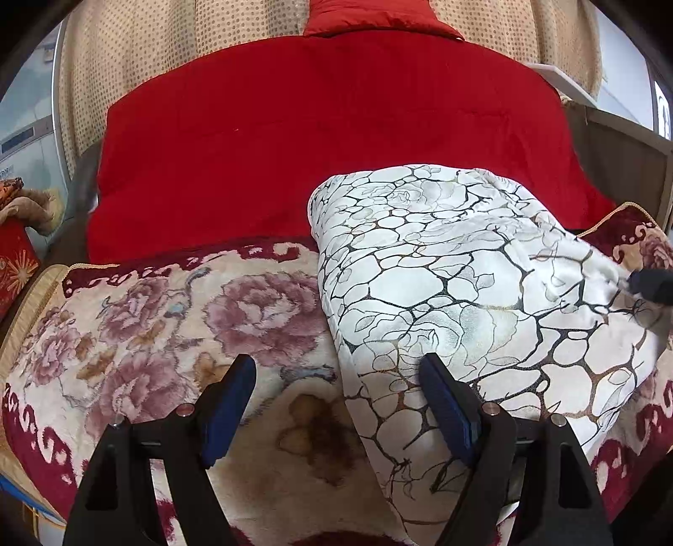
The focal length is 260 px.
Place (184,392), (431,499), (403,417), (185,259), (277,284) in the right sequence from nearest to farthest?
1. (431,499)
2. (403,417)
3. (184,392)
4. (277,284)
5. (185,259)

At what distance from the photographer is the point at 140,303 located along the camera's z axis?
0.963 feet

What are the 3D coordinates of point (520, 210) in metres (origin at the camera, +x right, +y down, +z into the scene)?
(0.151, -0.063, 0.162)

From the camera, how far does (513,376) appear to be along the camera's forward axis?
0.09 m

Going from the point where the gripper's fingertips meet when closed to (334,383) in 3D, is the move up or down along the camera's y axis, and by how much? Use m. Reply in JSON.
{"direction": "down", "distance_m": 0.043}

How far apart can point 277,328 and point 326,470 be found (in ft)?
0.47

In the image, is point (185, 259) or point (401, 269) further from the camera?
point (185, 259)

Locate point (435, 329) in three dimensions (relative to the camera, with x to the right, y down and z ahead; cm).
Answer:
(4.8, 2.0, 11.7)

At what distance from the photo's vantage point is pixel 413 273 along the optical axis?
0.14 m

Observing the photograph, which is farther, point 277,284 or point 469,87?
point 469,87

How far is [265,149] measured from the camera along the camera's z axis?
0.43 metres

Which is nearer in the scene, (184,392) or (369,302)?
(369,302)

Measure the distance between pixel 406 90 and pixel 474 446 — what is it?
607 millimetres

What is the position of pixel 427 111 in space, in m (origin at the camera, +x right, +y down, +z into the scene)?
(0.196, -0.371, 0.423)

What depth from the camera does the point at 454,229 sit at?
15.9 centimetres

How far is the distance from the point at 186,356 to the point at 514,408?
25.7 centimetres

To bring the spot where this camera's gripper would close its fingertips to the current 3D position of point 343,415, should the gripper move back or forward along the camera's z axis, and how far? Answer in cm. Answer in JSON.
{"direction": "forward", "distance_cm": 4.7}

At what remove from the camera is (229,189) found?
1.422 feet

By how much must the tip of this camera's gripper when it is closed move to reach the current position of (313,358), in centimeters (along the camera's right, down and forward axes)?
(-1.8, 2.8, 9.0)

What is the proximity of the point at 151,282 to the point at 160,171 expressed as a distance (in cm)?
29.3

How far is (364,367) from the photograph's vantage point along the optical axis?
0.12 meters

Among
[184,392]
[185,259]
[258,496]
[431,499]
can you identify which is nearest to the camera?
[431,499]

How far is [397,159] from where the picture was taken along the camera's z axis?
429 millimetres

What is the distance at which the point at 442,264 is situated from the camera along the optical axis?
13.8 centimetres

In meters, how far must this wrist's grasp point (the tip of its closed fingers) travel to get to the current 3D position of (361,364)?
0.02

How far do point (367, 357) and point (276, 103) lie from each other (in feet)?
1.78

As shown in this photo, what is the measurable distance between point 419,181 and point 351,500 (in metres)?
0.25
